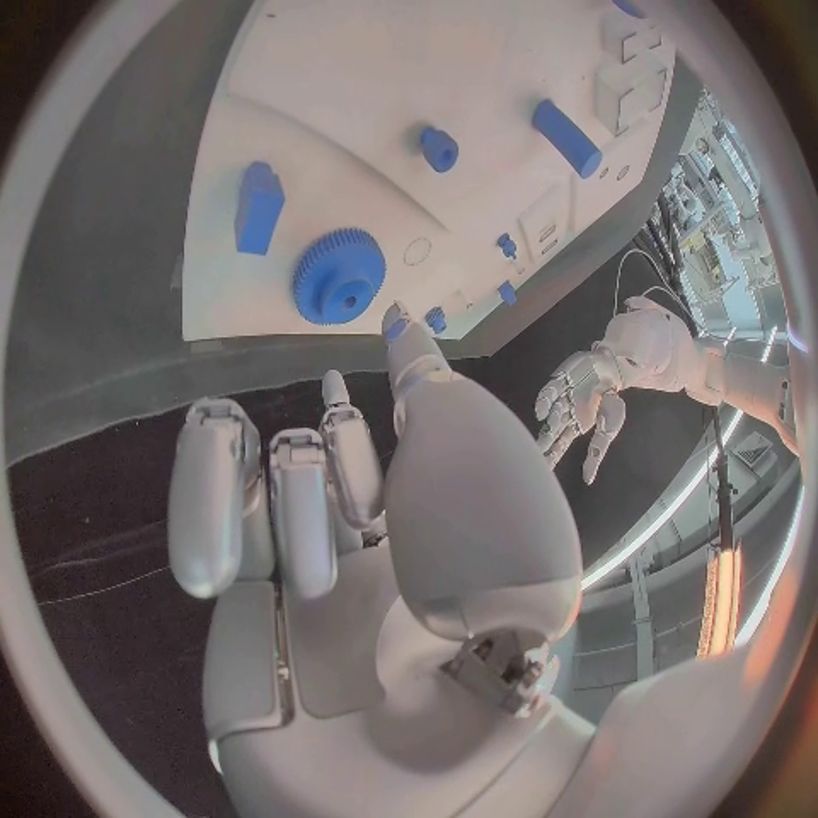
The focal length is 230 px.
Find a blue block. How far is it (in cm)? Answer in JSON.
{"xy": [259, 195], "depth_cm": 5.4}
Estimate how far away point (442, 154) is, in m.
0.071
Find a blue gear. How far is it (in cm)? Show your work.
Location: (339, 273)
Endpoints: (302, 313), (374, 241)
Size in pixels = sqrt((374 - 302)^2 + (313 - 241)^2) = 102 px
Physical size: about 5.6 cm
Distance = focal length * physical size / size in pixels = 230 * 5.6 / 102 = 12.6 cm
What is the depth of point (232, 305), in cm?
11.1
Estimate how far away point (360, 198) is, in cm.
10.1
